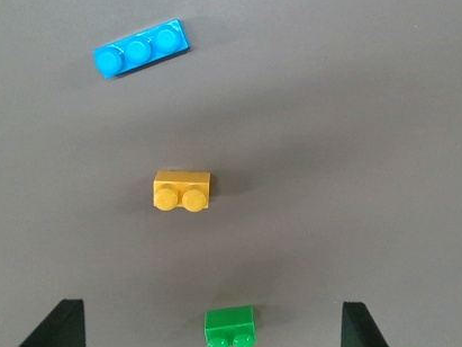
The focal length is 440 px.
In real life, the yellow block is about 6.3 centimeters long.
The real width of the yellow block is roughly 4.3 centimeters.
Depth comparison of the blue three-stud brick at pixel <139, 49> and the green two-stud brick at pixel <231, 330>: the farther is the green two-stud brick.
